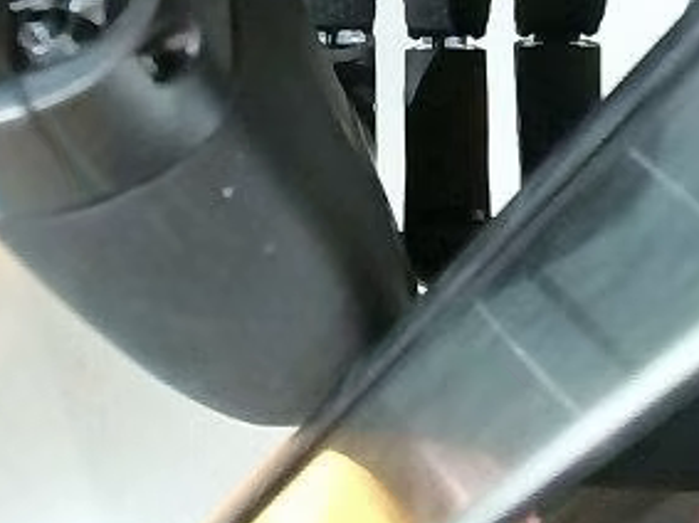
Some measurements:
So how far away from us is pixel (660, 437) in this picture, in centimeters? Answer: 10.5
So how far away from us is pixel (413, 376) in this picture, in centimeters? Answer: 8.1
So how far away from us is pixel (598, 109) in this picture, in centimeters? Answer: 7.3
